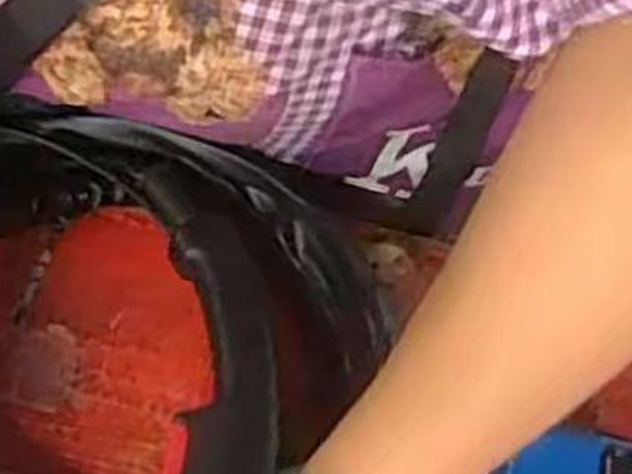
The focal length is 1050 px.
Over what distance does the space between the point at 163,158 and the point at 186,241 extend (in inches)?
1.82

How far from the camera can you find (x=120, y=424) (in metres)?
0.489

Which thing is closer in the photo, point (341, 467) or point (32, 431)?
point (341, 467)

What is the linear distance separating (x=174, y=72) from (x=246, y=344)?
0.118 m

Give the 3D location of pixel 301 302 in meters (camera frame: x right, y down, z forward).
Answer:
(-0.007, 0.030, 0.484)

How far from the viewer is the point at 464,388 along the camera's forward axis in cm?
33.8

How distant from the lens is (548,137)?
0.330m

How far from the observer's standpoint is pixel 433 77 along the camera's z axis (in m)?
0.438

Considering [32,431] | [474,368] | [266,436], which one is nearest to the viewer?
[474,368]

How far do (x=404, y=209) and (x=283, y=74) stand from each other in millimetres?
140

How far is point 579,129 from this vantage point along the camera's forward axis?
0.324 metres

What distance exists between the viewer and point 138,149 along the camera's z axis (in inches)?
19.35

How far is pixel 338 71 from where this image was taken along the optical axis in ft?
1.367

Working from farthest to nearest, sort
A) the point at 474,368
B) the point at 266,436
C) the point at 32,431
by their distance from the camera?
the point at 32,431
the point at 266,436
the point at 474,368

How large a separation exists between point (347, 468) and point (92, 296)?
19.9cm

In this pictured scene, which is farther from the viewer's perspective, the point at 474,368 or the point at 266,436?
the point at 266,436

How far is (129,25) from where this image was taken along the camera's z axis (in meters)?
0.399

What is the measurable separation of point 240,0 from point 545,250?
0.152m

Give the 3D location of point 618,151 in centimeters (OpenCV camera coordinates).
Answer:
(8.7, -2.5, 31.4)

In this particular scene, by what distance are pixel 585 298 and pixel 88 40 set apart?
0.698 feet

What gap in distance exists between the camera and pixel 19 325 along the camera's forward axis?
1.641 ft

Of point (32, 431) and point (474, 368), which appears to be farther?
point (32, 431)

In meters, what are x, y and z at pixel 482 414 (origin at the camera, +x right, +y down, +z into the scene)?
(0.052, 0.057, 0.338)
